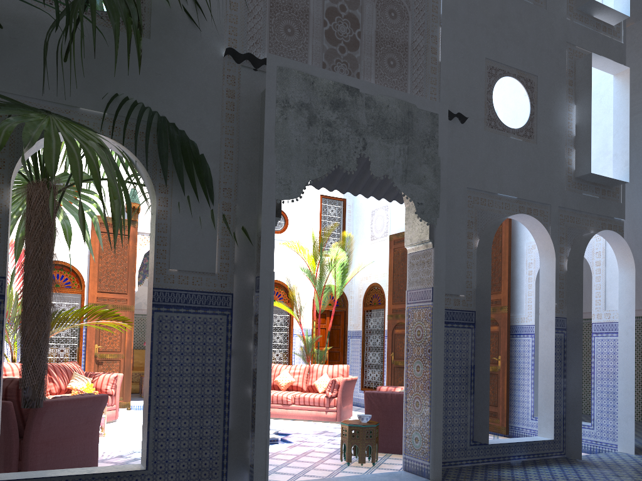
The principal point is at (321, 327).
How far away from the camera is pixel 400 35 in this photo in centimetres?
372

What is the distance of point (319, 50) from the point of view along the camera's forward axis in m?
3.43

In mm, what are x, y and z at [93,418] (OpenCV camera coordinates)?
(-1511, 607, 3640)

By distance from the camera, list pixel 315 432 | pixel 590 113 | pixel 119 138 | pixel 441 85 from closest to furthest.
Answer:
pixel 119 138
pixel 441 85
pixel 590 113
pixel 315 432

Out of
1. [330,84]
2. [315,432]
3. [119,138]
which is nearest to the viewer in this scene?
[119,138]

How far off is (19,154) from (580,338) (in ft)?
13.0

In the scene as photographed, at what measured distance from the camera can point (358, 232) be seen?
8.79m

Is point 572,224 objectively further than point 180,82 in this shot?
Yes

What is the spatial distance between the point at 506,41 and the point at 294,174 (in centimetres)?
234

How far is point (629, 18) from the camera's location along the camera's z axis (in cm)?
710

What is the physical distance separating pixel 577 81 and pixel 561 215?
1.14 metres

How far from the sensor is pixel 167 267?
9.75 feet

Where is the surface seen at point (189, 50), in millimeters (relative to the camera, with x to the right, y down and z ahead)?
(-729, -1537, 3047)

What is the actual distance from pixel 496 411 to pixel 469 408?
2.13 meters

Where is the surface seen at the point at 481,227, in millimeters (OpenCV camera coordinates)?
(1176, -728, 4015)

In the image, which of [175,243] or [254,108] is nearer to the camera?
[175,243]

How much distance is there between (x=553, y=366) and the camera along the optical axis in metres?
4.13

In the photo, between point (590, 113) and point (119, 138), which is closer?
point (119, 138)

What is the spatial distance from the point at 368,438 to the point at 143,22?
3085 millimetres

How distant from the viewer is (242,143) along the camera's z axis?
10.5 ft

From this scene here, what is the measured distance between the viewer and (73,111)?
277 cm

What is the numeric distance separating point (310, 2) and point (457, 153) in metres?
1.39

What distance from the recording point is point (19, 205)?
3.74 metres
